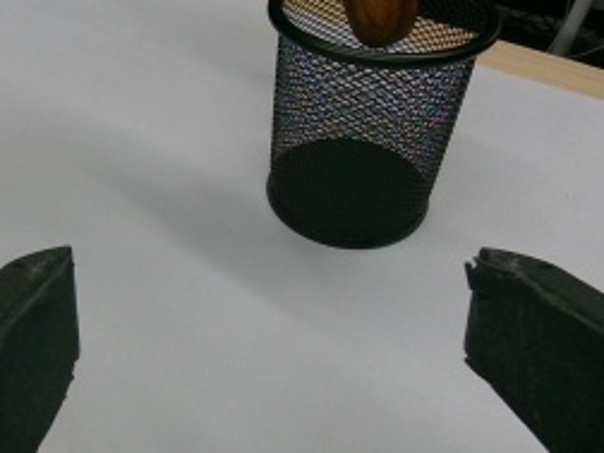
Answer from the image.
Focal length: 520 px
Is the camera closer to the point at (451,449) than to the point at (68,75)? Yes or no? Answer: yes
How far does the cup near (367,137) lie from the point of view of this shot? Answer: It's roughly 0.212 metres from the lens.
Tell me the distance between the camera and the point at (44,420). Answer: It's 0.075 metres away.
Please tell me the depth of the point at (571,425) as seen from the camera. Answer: That's 0.077 metres.
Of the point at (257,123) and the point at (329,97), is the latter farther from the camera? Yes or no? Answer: no
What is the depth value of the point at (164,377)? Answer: 0.195 metres or so.
